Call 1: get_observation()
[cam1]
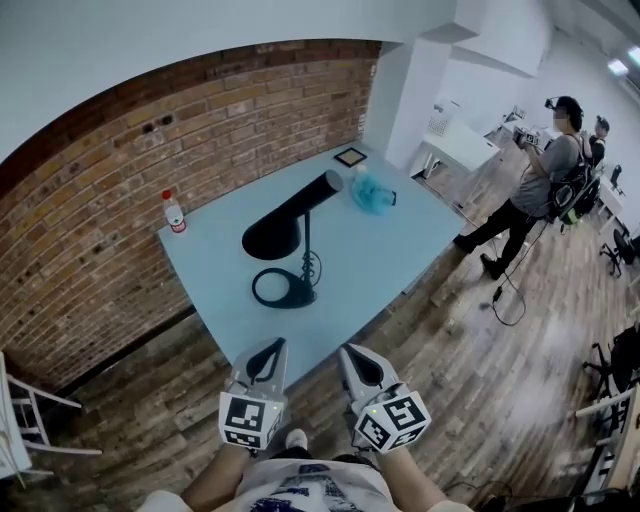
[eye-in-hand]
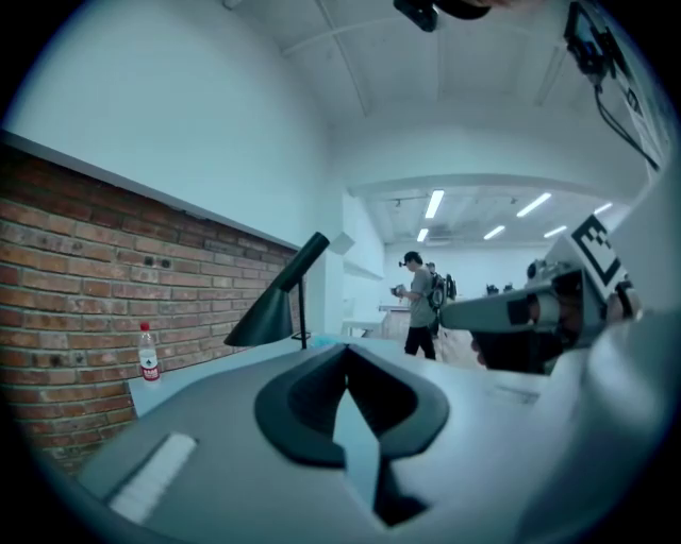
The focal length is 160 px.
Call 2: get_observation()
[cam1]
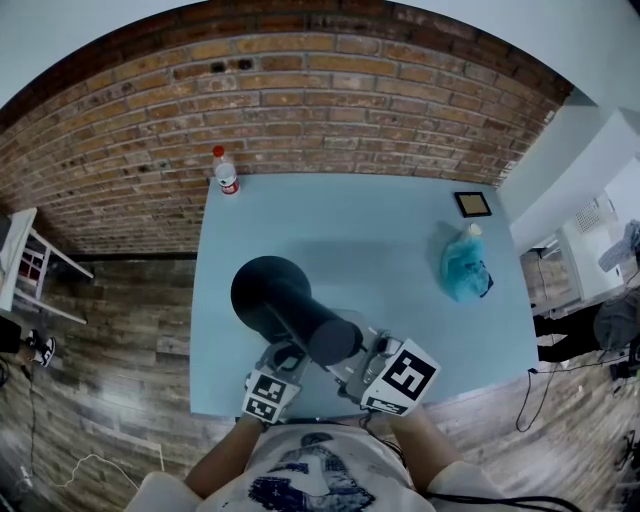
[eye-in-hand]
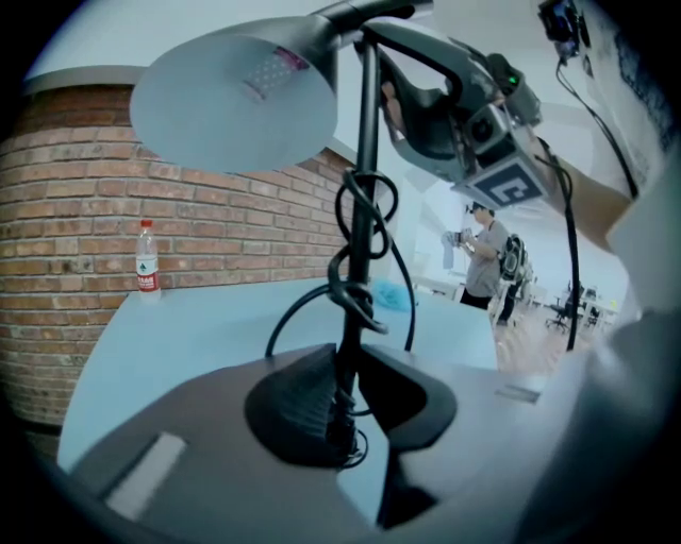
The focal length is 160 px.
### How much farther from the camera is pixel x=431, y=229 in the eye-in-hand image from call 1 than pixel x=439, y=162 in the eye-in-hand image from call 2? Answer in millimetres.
4763

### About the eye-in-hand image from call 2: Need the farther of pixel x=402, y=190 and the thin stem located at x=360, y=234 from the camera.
pixel x=402, y=190

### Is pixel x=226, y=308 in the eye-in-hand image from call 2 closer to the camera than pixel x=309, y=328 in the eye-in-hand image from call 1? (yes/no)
yes

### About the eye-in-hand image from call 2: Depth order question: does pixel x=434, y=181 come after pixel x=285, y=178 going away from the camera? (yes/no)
yes

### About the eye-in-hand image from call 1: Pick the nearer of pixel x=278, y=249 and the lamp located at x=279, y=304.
lamp located at x=279, y=304

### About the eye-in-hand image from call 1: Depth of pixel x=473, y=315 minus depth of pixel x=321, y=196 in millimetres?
-1369

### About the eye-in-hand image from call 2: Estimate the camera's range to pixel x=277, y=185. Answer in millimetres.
604

